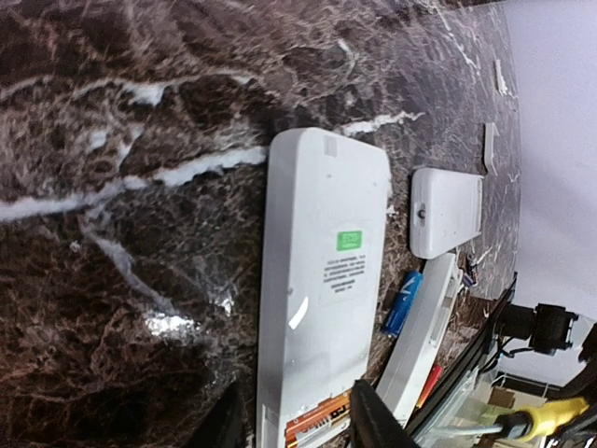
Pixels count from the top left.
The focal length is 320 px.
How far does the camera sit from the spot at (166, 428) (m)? 0.088 metres
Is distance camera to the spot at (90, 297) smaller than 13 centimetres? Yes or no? yes
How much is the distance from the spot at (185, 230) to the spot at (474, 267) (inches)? 11.5 inches
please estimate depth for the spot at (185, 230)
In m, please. 0.090 metres
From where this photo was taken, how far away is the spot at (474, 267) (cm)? 28.3 centimetres
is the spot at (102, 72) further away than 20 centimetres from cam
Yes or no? no
